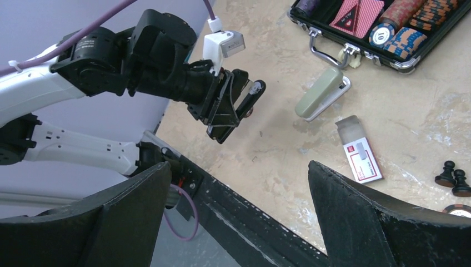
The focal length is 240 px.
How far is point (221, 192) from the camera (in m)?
0.558
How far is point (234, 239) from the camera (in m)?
0.493
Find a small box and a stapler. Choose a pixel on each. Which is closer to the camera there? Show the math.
Small box: pixel (364, 165), depth ≈ 36.8 cm
Stapler: pixel (332, 83), depth ≈ 40.7 cm
Depths: 36.8 < 40.7
Closer to the camera: small box
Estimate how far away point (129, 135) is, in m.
0.848
